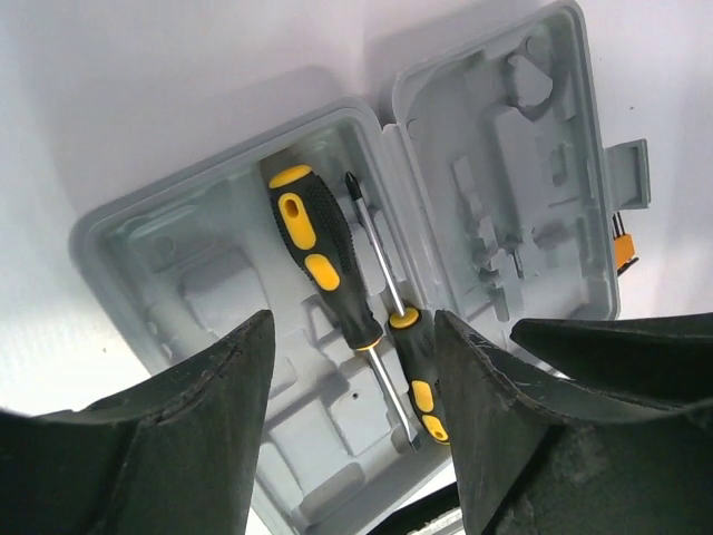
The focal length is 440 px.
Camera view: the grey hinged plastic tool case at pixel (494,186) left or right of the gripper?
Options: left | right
right
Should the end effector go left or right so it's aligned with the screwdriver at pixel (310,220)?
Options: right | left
left
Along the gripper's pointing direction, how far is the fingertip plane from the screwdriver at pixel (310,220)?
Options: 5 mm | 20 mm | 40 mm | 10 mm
40 mm
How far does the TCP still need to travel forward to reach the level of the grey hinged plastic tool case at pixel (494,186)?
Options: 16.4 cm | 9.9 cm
9.9 cm
